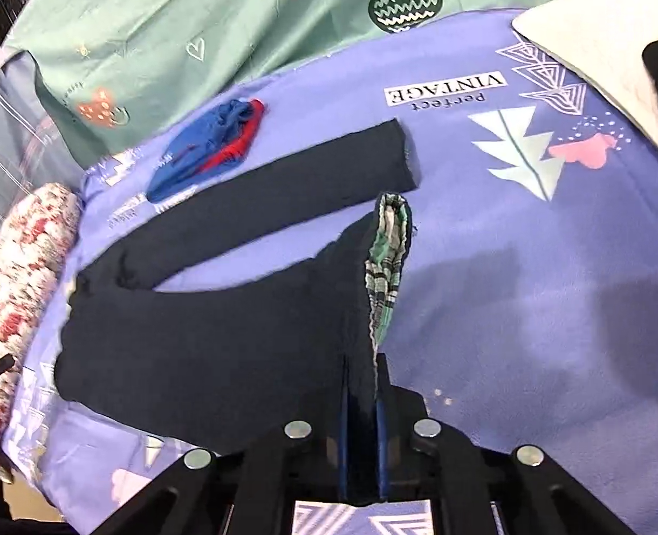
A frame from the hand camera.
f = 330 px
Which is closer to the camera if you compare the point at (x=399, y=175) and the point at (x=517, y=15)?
point at (x=399, y=175)

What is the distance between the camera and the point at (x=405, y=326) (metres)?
0.237

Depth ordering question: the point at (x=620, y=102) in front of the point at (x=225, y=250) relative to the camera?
Yes.

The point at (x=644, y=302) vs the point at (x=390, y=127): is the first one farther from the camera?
No.

